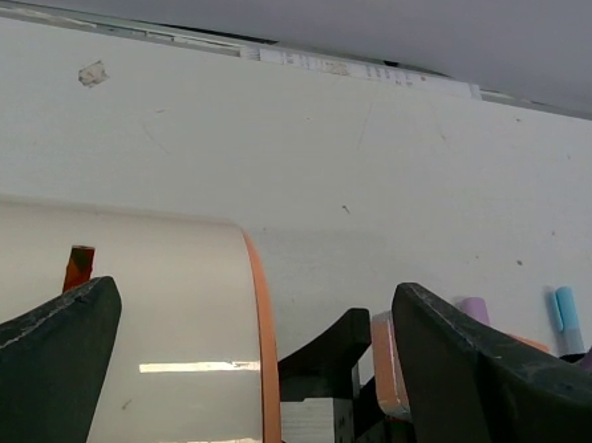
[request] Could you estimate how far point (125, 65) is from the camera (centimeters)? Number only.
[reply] 48.5
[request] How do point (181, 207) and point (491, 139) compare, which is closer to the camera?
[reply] point (181, 207)
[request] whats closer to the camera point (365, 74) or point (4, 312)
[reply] point (4, 312)
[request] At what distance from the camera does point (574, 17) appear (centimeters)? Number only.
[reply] 61.2
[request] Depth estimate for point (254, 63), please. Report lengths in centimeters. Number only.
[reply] 54.8
